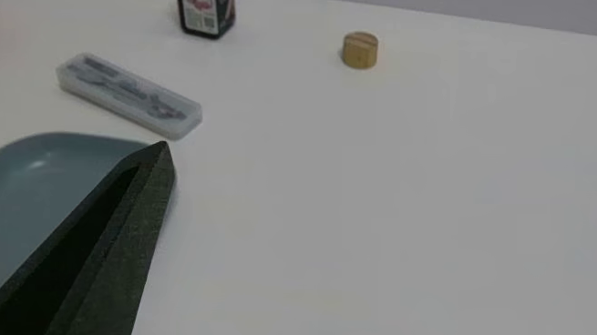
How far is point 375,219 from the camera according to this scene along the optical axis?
0.41 m

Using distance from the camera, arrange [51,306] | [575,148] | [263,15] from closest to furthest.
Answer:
[51,306], [575,148], [263,15]

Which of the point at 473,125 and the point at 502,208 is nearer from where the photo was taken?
the point at 502,208

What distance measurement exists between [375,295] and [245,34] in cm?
32.1

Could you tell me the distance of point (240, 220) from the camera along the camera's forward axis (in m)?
0.41

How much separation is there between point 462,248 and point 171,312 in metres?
0.19

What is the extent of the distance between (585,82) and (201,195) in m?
0.37

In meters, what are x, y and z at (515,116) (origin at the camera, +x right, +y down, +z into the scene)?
(0.187, -0.044, 0.497)

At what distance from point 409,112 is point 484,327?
0.688ft

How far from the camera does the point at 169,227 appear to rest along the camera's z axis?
0.40 m

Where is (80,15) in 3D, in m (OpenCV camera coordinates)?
(-0.213, -0.150, 0.605)

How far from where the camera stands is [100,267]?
0.09 meters

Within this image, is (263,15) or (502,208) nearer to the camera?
(502,208)

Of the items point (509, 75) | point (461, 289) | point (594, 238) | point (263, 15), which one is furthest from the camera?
point (263, 15)

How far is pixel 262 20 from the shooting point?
1.988ft

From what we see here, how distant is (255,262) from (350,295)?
64 mm

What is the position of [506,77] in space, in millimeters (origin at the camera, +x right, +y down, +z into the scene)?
(194, -84, 540)

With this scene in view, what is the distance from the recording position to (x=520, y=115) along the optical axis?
19.59 inches

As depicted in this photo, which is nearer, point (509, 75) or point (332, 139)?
point (332, 139)

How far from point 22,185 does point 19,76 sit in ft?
0.49

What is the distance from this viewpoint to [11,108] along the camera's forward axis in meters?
0.49

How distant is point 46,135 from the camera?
43.0 cm

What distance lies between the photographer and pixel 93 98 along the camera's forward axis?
19.24 inches
